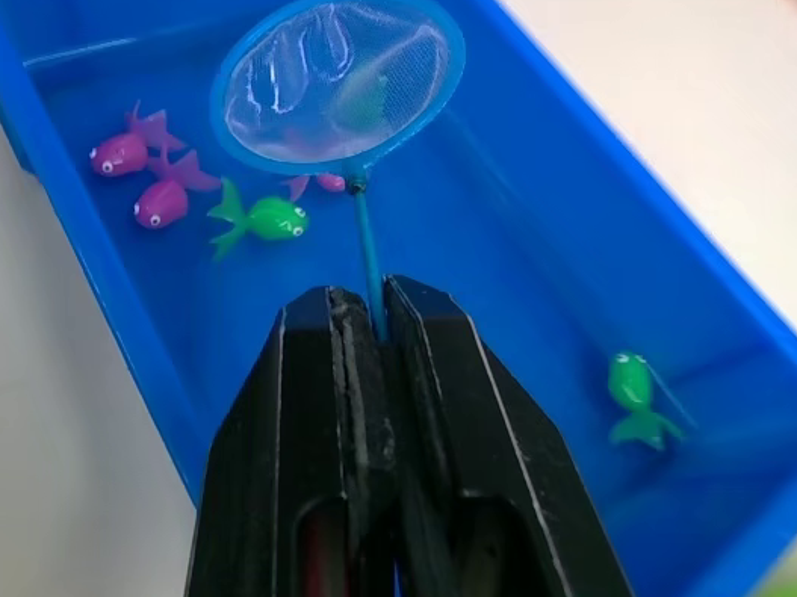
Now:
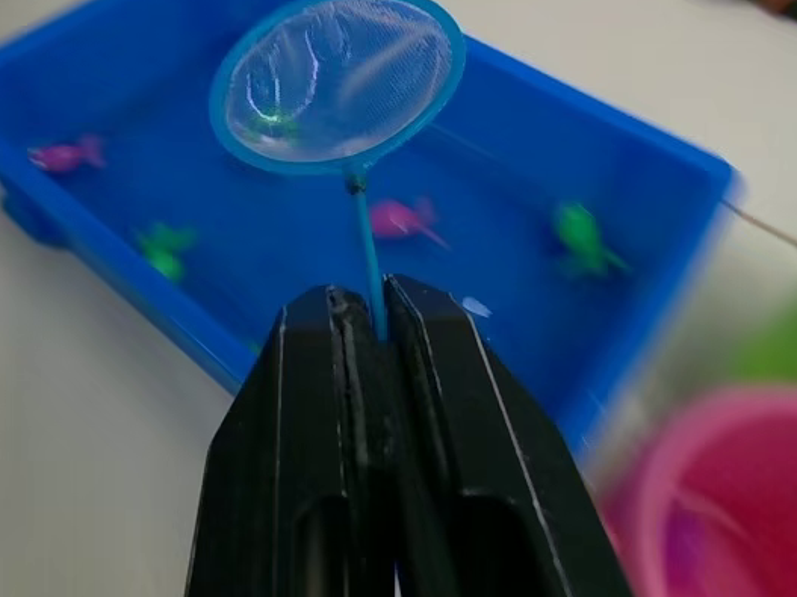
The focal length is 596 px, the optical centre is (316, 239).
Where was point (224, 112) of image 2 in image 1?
moved
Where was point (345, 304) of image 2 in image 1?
on the gripper
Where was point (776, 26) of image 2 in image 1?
out of view
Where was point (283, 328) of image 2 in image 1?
on the gripper
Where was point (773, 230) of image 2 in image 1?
out of view
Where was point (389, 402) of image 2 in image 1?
on the gripper
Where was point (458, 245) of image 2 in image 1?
hidden
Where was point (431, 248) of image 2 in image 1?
hidden
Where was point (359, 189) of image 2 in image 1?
on the gripper
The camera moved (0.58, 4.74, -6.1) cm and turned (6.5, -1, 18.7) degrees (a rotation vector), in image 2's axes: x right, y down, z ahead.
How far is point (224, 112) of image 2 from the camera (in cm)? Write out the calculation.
Match in image 1: it moved, so can't triangulate
Depth ≈ 17.5 cm
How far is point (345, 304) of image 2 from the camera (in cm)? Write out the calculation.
Match in image 1: it moves with the camera, so can't triangulate
Depth ≈ 8.1 cm
